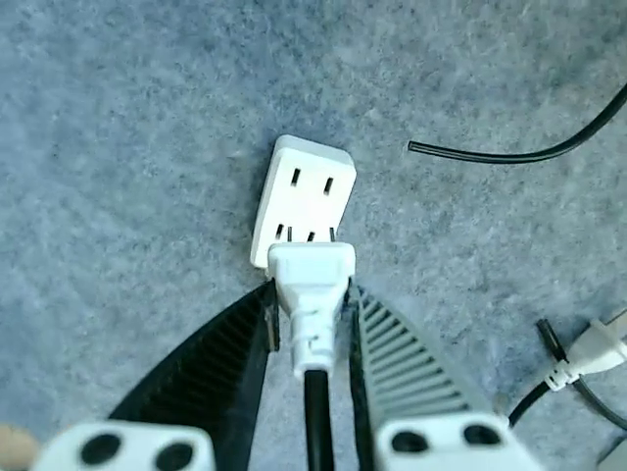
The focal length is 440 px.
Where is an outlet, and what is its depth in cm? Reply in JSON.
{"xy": [308, 182], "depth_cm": 16.2}
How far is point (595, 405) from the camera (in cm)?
23.6
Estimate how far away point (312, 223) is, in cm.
16.9
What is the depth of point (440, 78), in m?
0.168
